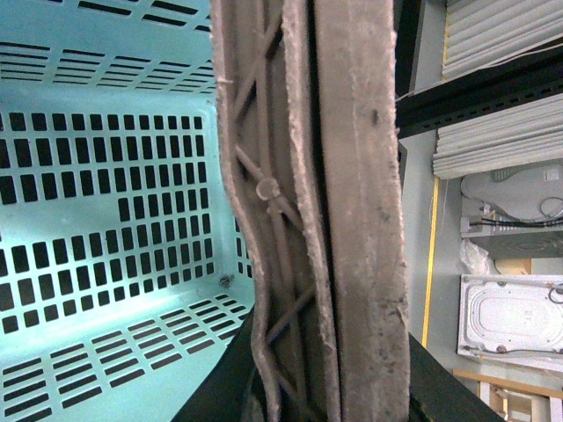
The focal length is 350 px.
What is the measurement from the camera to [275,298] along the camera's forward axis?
7.6 centimetres

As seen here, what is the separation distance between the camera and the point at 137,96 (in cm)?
29.5

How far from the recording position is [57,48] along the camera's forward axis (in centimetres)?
19.7

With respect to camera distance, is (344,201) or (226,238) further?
(226,238)

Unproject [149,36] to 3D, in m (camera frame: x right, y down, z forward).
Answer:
(-0.075, -0.101, 0.198)

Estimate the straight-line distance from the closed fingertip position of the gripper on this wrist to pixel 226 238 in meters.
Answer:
0.28

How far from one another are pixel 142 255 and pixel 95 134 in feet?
0.37

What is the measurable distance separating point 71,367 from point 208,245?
0.515ft

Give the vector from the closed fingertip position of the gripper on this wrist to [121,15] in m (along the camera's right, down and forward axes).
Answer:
(-0.091, -0.120, 0.075)

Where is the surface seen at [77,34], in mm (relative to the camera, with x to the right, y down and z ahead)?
(-109, -96, 186)

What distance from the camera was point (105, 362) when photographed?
0.27 metres

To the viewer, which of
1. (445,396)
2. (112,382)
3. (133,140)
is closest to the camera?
(445,396)

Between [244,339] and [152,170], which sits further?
[152,170]

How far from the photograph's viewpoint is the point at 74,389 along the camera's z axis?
242 mm

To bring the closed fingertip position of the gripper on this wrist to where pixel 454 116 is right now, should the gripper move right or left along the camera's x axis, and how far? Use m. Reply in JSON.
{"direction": "right", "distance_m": 0.369}

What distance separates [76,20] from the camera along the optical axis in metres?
0.17

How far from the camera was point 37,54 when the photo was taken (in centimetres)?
19.9

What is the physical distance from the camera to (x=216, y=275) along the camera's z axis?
374mm

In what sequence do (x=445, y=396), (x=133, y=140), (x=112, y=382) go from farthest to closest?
(x=133, y=140), (x=112, y=382), (x=445, y=396)

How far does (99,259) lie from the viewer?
300 mm

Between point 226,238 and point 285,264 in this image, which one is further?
point 226,238

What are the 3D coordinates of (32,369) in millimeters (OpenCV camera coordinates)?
(-186, 116, 260)

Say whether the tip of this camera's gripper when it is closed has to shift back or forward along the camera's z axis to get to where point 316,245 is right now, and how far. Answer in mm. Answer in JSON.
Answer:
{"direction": "back", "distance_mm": 33}

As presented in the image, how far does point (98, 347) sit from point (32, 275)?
7.7cm

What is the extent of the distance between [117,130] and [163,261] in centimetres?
12.6

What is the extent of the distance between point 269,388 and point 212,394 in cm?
1.1

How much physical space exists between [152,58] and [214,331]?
0.22 meters
